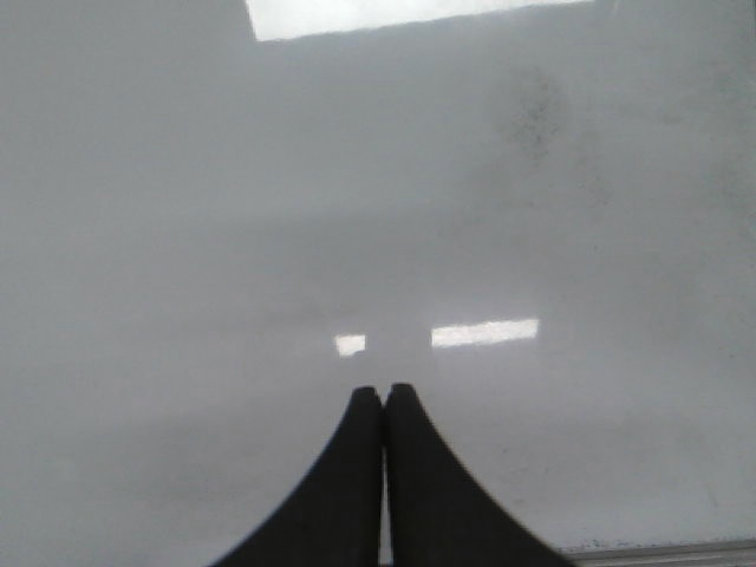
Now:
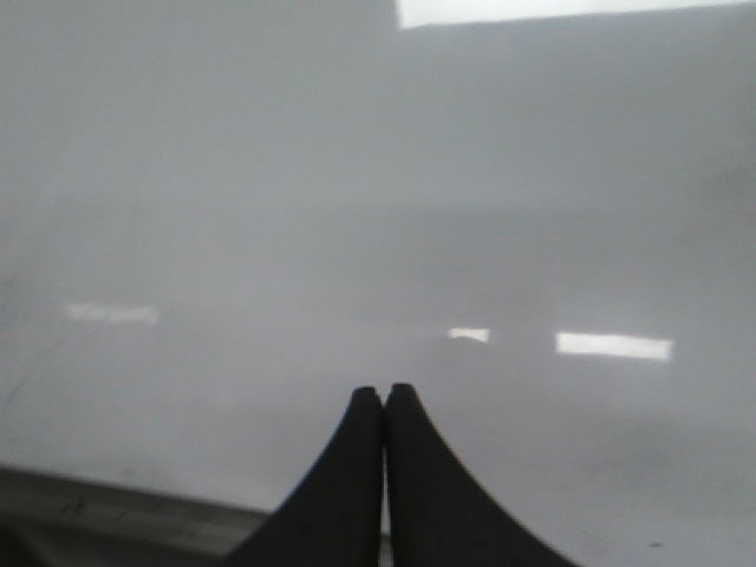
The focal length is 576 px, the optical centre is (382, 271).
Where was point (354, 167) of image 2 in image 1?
[151, 194]
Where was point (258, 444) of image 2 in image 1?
[82, 498]
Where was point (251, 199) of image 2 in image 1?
[41, 240]
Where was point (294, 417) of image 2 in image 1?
[119, 462]
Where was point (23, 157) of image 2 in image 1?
out of view
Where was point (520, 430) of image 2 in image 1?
hidden
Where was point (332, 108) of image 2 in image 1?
[119, 136]
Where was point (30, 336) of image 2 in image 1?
out of view
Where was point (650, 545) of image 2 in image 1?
hidden
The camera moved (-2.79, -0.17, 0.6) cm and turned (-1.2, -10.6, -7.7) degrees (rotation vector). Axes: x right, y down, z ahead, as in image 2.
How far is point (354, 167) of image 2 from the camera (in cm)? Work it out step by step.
In image 1: (151, 194)
Lens distortion: small
With the camera's turn undone = (151, 194) rotated by (1.2, 10.6, 7.7) degrees = (279, 164)
Shift in x = 279 - 354 = -75 px
Pixels from centre = 279 - 382 = -103 px
Depth = (focal length * move right - pixels from centre * move ahead) / shift = (576 * (-2.79) - (-103) * 0.6) / (-75) = (-1607.04 - (-61.8)) / (-75) = -1545.24 / (-75) = 20.6 cm
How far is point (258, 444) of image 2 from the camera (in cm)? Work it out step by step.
In image 1: (82, 498)
Lens distortion: small
With the camera's turn undone = (82, 498) rotated by (1.2, 10.6, 7.7) degrees = (184, 436)
Shift in x = 184 - 258 = -74 px
Pixels from centre = 184 - 382 = -198 px
Depth = (focal length * move right - pixels from centre * move ahead) / shift = (576 * (-2.79) - (-198) * 0.6) / (-74) = (-1607.04 - (-118.8)) / (-74) = -1488.24 / (-74) = 20.1 cm
